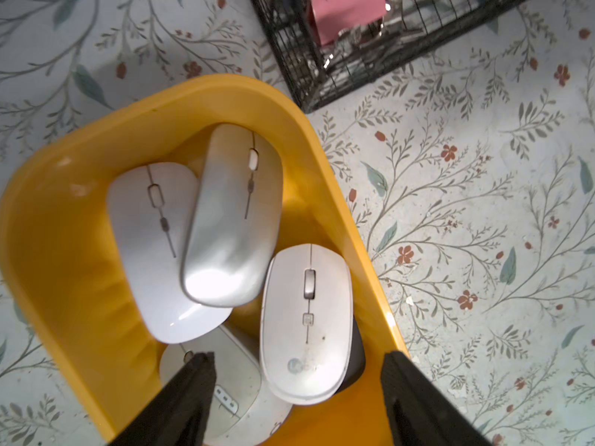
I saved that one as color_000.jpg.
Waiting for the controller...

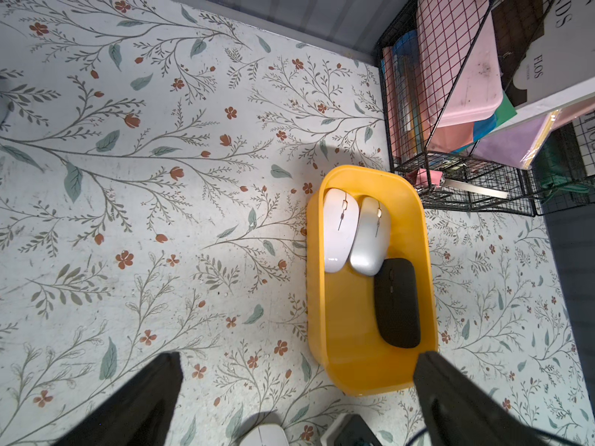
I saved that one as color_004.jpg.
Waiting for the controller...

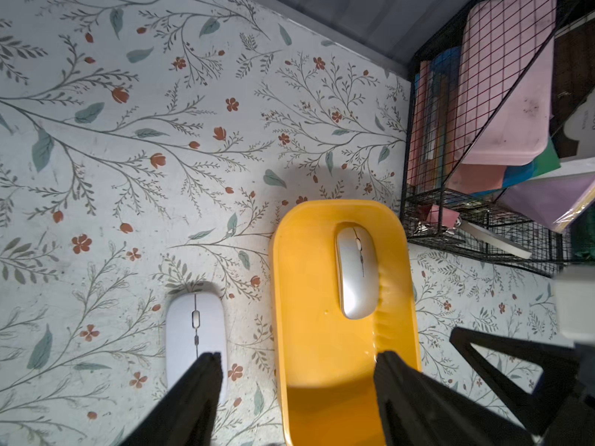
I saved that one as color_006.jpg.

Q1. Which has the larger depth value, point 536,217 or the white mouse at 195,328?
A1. Farther: point 536,217

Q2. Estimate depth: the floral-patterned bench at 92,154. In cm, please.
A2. 25 cm, roughly.

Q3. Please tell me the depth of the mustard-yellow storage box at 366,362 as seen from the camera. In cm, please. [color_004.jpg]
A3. Approximately 32 cm.

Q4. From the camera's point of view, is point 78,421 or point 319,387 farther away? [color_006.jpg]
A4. Looks like point 319,387.

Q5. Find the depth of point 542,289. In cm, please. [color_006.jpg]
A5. It's roughly 46 cm from the lens.

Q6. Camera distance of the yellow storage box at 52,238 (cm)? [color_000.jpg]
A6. I'd estimate 14 cm.

